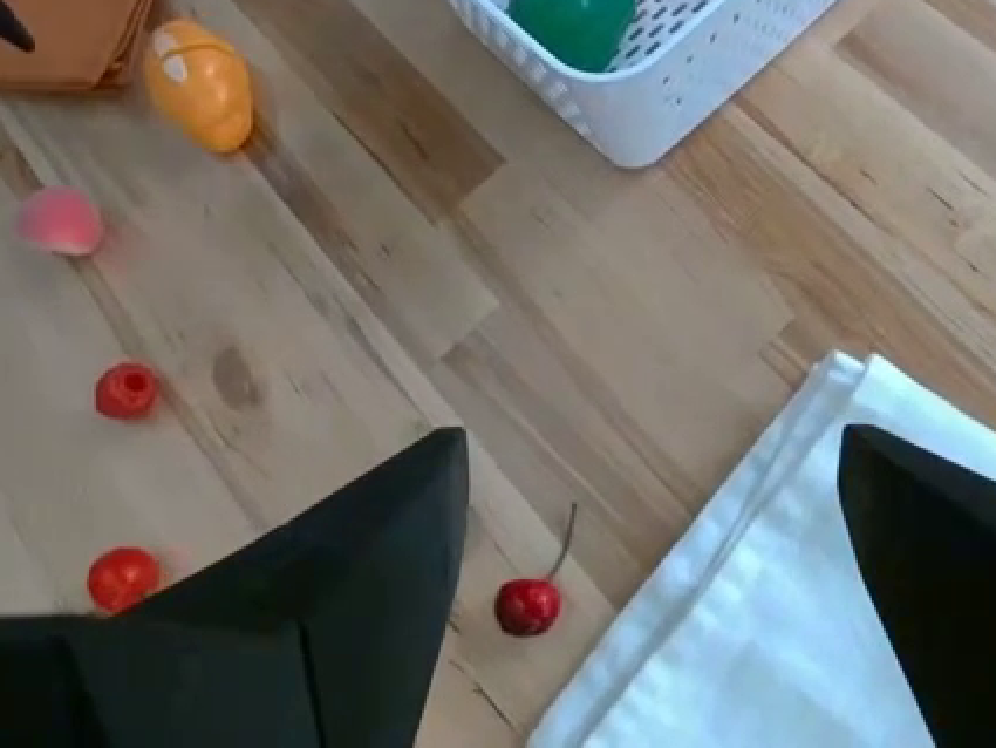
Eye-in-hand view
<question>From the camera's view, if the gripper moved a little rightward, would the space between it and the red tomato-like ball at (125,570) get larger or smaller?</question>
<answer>Larger.</answer>
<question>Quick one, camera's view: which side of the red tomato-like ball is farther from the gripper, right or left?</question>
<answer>Left.</answer>
